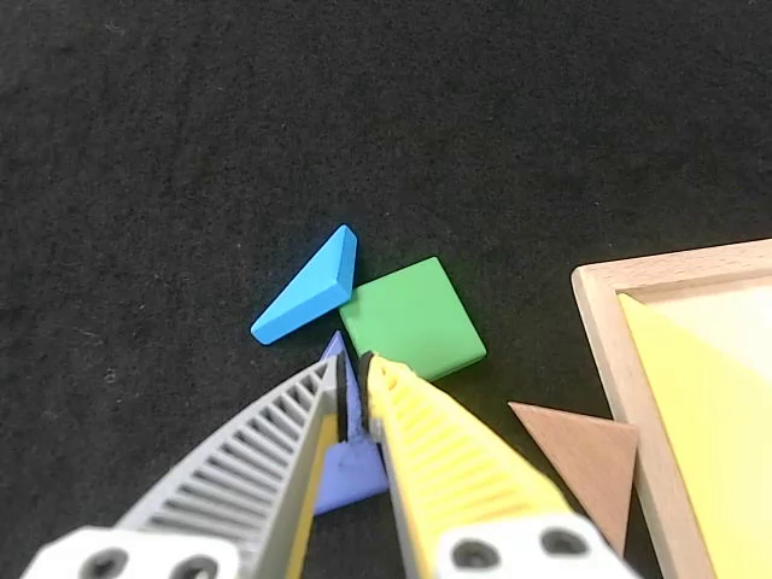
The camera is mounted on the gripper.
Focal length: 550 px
- Starting your eye at the brown triangle at pixel 579,455 in the image and moving it to the blue triangle at pixel 306,290, does your gaze move left or right?
= left
- If someone behind the camera can't find the brown triangle at pixel 579,455, should I say check to the right or left of the purple triangle at pixel 348,471?
= right
- If y increases upward from the bottom of the image, is the y of the brown triangle at pixel 579,455 minus the y of the green square positive or negative?
= negative
